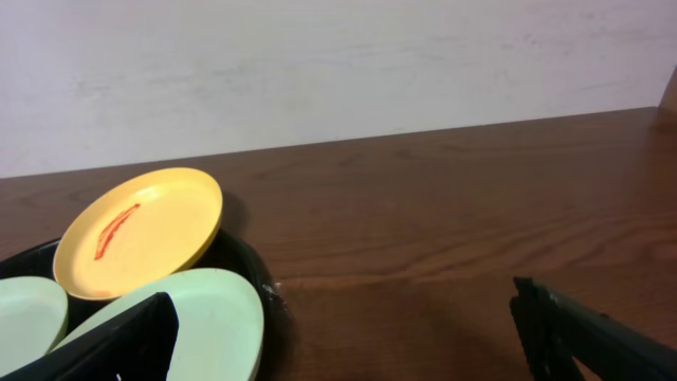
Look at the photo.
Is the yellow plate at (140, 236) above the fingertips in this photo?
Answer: yes
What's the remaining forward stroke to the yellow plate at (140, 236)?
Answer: 10.2 in
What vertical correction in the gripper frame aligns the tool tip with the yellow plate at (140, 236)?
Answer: down by 5.5 in
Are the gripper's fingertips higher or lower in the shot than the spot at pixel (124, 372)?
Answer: higher
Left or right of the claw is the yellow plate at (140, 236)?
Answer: left
